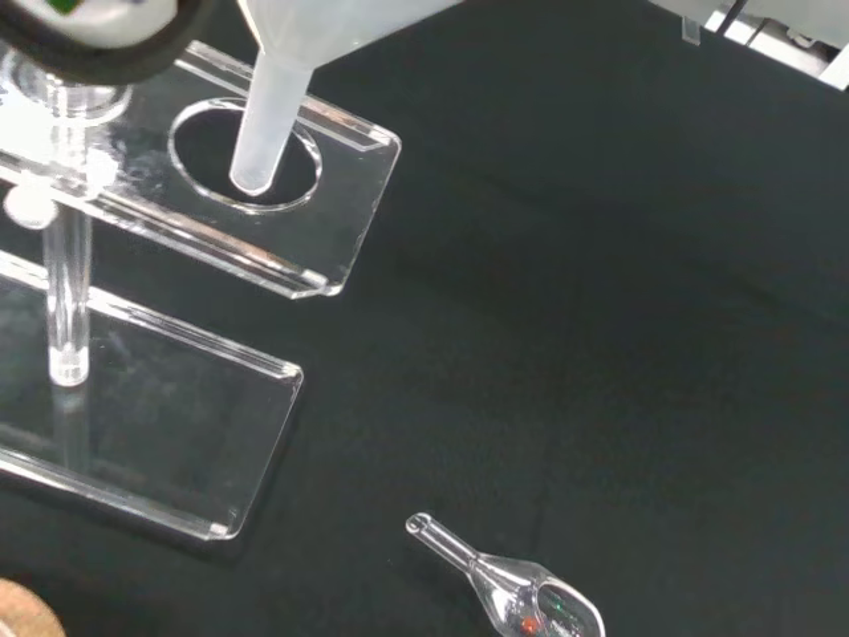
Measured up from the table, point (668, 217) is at 0.0 inches.
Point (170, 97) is 7.0 inches above the table.
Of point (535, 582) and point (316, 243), point (316, 243) is higher.
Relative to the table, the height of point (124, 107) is 7.0 inches.
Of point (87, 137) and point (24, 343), point (87, 137) is higher.
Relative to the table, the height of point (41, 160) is 6.9 inches.
